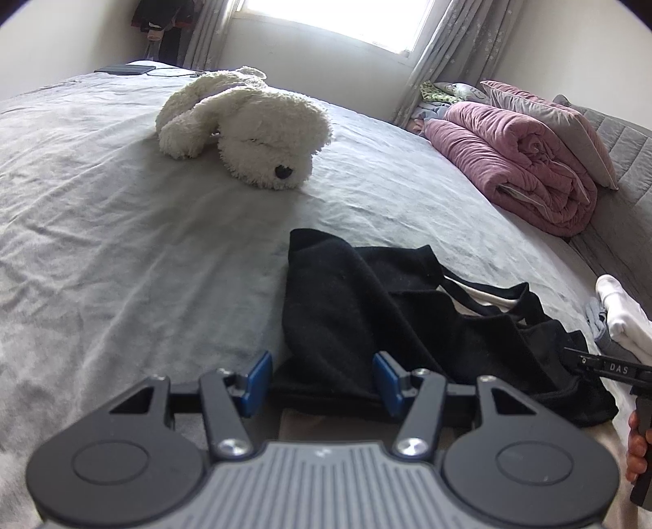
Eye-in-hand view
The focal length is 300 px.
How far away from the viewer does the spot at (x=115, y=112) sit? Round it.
It's roughly 0.40m from the lens.
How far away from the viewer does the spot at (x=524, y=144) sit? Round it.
It's roughly 0.69m from the lens.
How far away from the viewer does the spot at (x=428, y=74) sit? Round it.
It's roughly 1.69m from the lens.
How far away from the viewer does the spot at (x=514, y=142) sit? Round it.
It's roughly 0.69m from the lens.
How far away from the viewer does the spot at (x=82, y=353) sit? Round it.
It's roughly 0.12m from the lens.
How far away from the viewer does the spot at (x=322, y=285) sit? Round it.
It's roughly 0.19m from the lens.
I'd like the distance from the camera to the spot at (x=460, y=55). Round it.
Looks like 1.60m.
